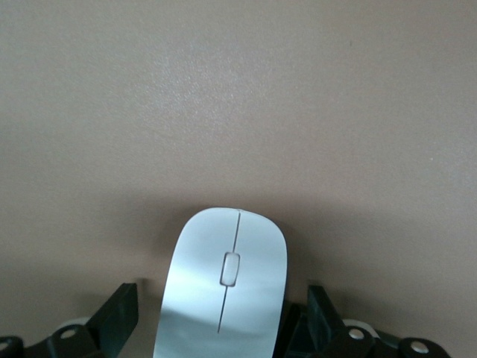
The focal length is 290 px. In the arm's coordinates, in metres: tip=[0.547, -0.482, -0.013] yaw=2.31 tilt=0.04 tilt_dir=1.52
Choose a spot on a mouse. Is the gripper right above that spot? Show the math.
Mouse: pixel (223, 287)
Going straight down, the gripper lands at: (222, 291)
Gap right in the picture ≈ 0.002 m
Gap up in the picture ≈ 0.014 m
Picture right, in the arm's axes = (cos(yaw), sin(yaw)) = (cos(2.31), sin(2.31)) = (-0.674, 0.739)
Picture up, in the arm's axes = (-sin(yaw), cos(yaw)) = (-0.739, -0.674)
Move = gap right × picture right + gap up × picture up = 0.002 × (-0.674, 0.739) + 0.014 × (-0.739, -0.674) = (-0.012, -0.008) m
New position = tip + move = (0.547, -0.482) + (-0.012, -0.008) = (0.535, -0.490) m
Length of the move = √((-0.012)² + (-0.008)²) = 0.014 m
Lined up (within 0.02 m)? 0.014 < 0.02, so yes
